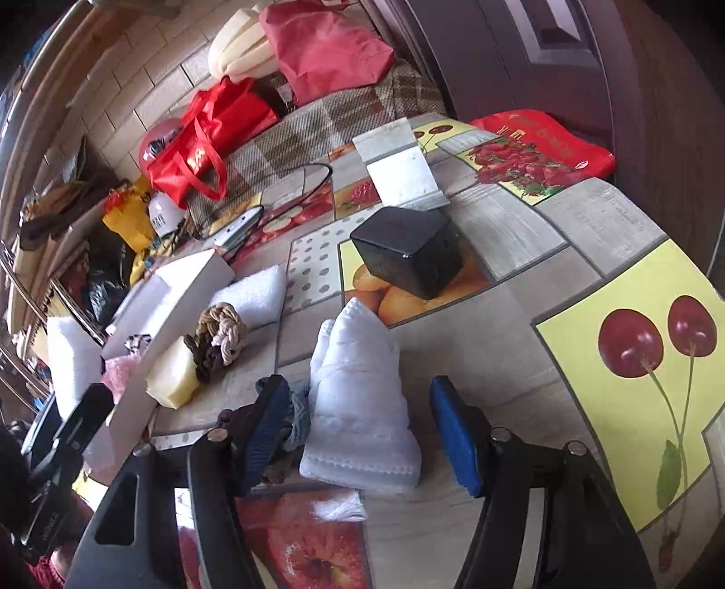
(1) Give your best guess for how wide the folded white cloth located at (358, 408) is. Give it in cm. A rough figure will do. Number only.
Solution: 4
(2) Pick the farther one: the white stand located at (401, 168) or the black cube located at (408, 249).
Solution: white stand
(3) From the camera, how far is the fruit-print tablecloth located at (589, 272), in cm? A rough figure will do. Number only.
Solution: 12
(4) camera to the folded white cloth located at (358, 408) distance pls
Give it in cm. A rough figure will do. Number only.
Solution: 10
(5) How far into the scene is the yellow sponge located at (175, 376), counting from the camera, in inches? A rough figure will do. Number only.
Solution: 8
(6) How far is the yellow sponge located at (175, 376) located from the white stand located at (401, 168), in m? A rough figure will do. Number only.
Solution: 0.28
